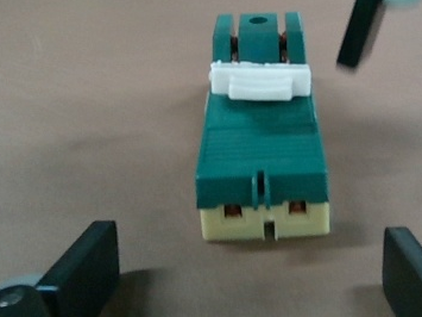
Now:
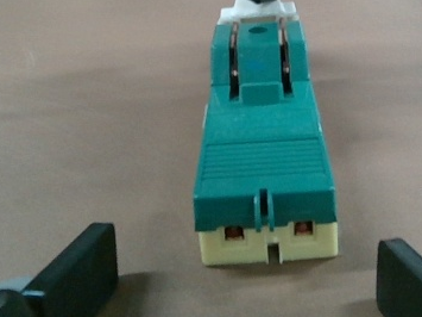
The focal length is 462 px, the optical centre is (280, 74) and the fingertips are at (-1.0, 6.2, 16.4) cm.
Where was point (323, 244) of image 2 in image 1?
[316, 223]
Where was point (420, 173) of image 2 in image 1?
[409, 158]
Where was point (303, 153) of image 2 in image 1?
[299, 138]
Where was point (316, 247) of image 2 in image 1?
[309, 225]
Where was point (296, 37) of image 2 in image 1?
[294, 27]
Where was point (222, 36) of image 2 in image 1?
[224, 25]
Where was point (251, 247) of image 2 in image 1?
[249, 224]
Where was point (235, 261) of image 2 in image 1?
[234, 237]
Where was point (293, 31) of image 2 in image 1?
[291, 21]
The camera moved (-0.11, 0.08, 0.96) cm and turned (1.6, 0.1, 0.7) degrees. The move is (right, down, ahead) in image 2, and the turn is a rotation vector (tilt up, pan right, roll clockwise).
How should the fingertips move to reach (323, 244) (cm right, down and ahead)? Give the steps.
Match in image 1: (316, 223)
Lens distortion: small
Corrected for the turn = (316, 223) rotated by (-1.6, -0.1, -0.7) degrees = (317, 237)
Shift in y = 237 - 244 = -7 px, too small to triangulate
Depth ≈ 14.5 cm
Right of the camera = (x - centre x) · depth / focal length = (323 - 280) · 14.5 / 462 = 1.3 cm
Down from the camera = (y - centre y) · depth / focal length = (244 - 74) · 14.5 / 462 = 5.3 cm
Offset = (right, down, depth) - fingertips = (1.3, 5.3, 14.5) - (-1.0, 6.2, 16.4) = (2.3, -0.9, -1.9) cm
Is that point where the fingertips would close? maybe
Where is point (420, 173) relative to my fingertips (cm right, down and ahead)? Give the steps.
Match in image 1: (409, 158)
Lens distortion: small
Corrected for the turn = (409, 158) rotated by (-1.6, -0.1, -0.7) degrees = (410, 170)
Shift in x = 410 - 420 = -10 px
Pixels from centre = 410 - 280 = 130 px
Depth = (focal length · move right - pixels from centre · move ahead) / shift = (462 · (-0.11) - 130 · 0.96) / (-10) = (-50.82 - 124.8) / (-10) = -175.62 / (-10) = 17.6 cm
Right of the camera = (x - centre x) · depth / focal length = (420 - 280) · 17.6 / 462 = 5.3 cm
Down from the camera = (y - centre y) · depth / focal length = (173 - 74) · 17.6 / 462 = 3.8 cm
Offset = (right, down, depth) - fingertips = (5.3, 3.8, 17.6) - (-1.0, 6.2, 16.4) = (6.3, -2.4, 1.2) cm
Is that point where the fingertips would close? no
